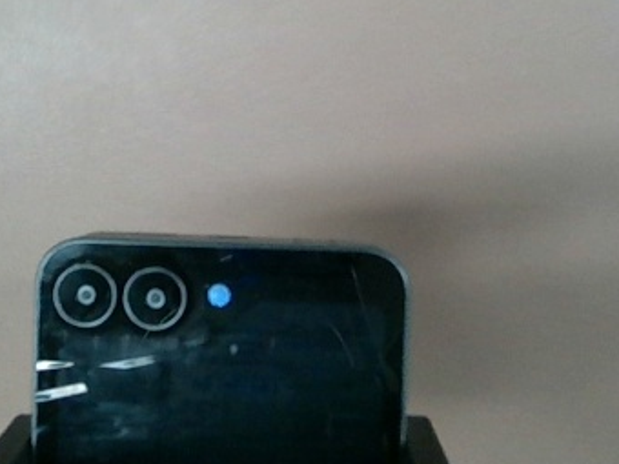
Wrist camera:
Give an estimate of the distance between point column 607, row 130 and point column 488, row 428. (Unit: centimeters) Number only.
14.8
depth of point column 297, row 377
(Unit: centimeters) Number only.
14.0
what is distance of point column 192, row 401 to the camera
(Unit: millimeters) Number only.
139
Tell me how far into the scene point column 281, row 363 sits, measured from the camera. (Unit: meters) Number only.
0.139
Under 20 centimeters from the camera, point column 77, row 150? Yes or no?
No
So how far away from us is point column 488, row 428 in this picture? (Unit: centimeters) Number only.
34.2
